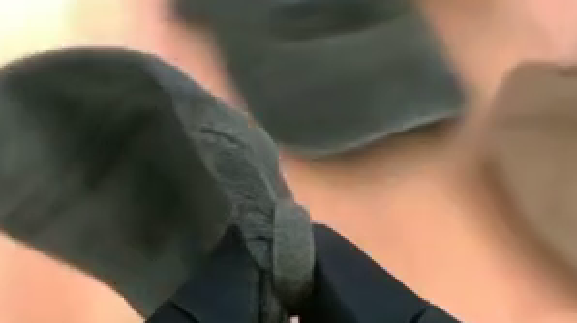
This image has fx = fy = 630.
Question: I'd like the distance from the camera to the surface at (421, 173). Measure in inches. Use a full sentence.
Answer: From the viewpoint of this photo, the surface at (421, 173) is 16.2 in away.

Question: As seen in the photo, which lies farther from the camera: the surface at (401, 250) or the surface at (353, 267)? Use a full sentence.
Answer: Depth comparison of the surface at (401, 250) and the surface at (353, 267): the farther is the surface at (401, 250).

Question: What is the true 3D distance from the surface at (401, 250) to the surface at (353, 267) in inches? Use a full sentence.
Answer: Measured in 3D, the distance from the surface at (401, 250) to the surface at (353, 267) is 12.0 in.

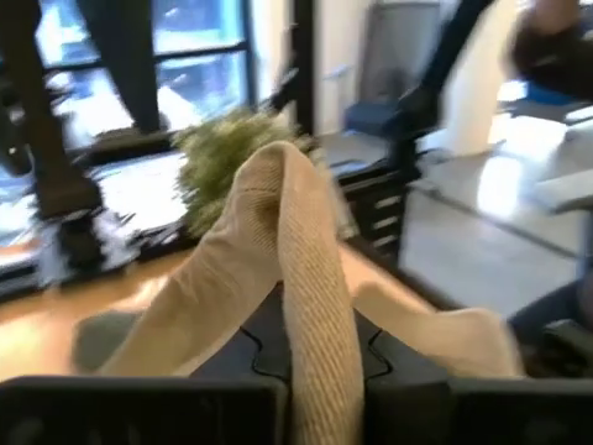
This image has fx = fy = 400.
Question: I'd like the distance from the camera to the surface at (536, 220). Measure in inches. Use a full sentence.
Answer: From the viewpoint of this photo, the surface at (536, 220) is 87.3 in away.

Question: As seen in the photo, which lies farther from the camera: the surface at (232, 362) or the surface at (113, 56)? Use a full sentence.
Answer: Depth comparison of the surface at (232, 362) and the surface at (113, 56): the farther is the surface at (113, 56).

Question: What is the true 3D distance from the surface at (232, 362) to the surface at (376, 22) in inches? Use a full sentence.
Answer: Measured in 3D, the distance from the surface at (232, 362) to the surface at (376, 22) is 99.9 in.

